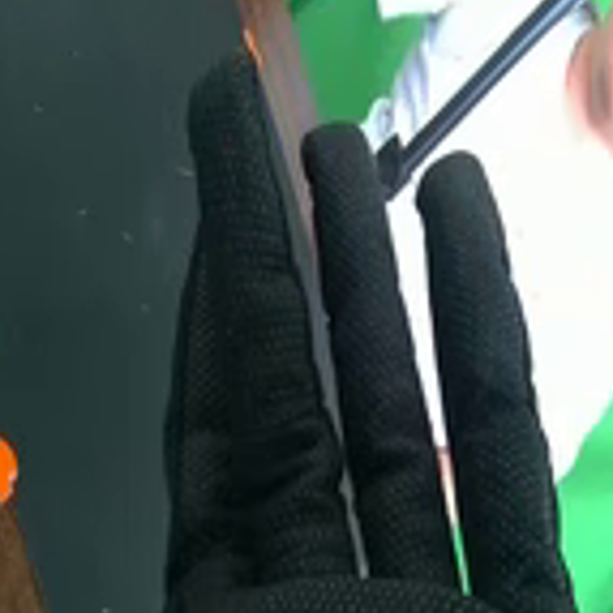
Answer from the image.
estimated depth of the dark mat located at x=62, y=199: 227 millimetres
distance from camera to the point at x=122, y=36: 294 millimetres
the point at x=160, y=45 observed depth: 323 millimetres
depth at the point at x=36, y=87: 233 millimetres
the dark mat located at x=62, y=199 distance from the point at x=160, y=45: 118 millimetres
real distance the point at x=66, y=186 to the point at x=83, y=546: 93 millimetres
the point at x=40, y=546 / the point at x=36, y=87 distance: 119 millimetres
